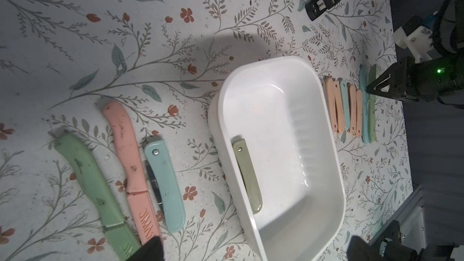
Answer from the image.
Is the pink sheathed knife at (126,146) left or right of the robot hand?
Left.
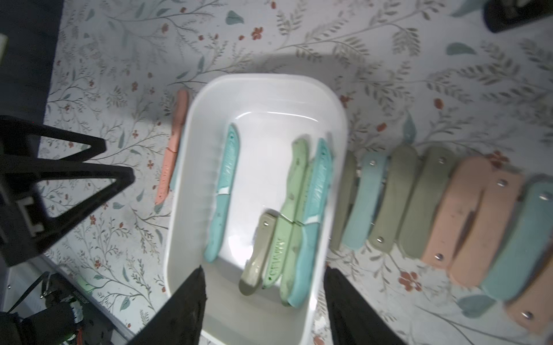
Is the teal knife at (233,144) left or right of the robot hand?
Left.
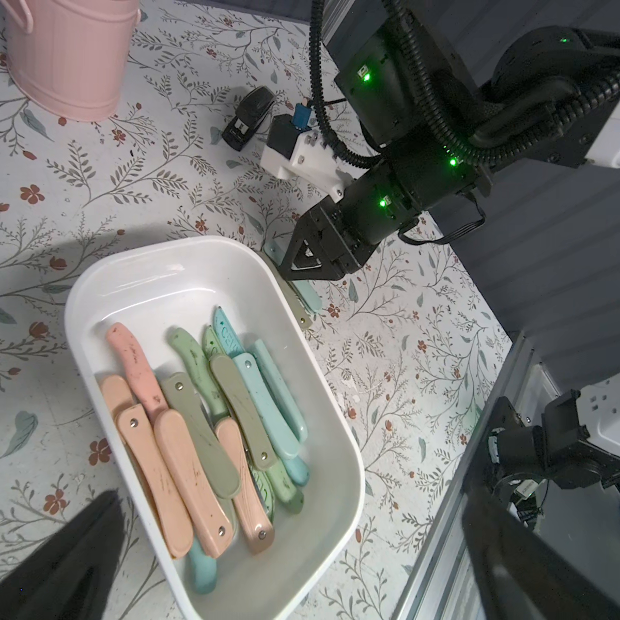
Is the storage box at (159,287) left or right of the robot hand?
Left.
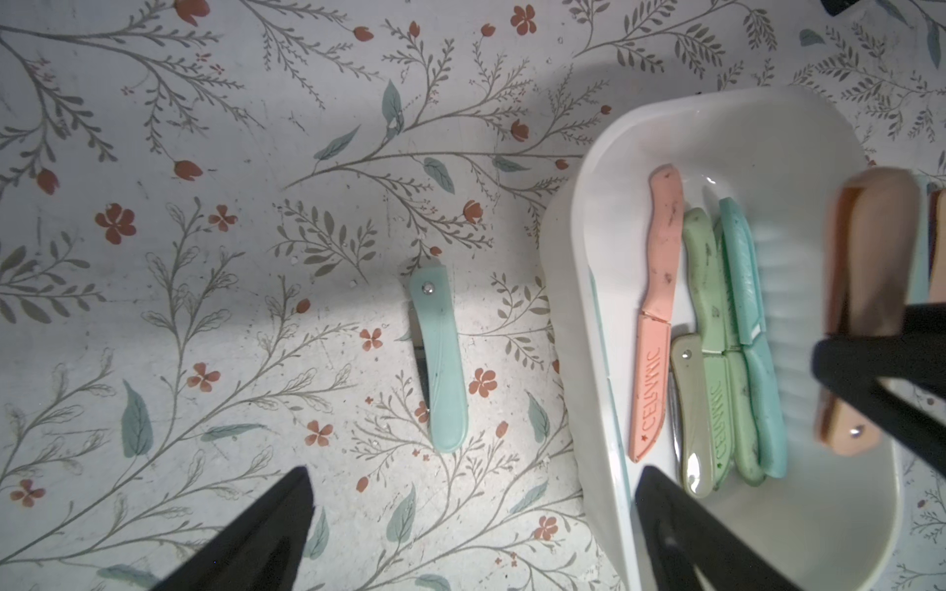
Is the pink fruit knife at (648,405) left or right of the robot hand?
Right.
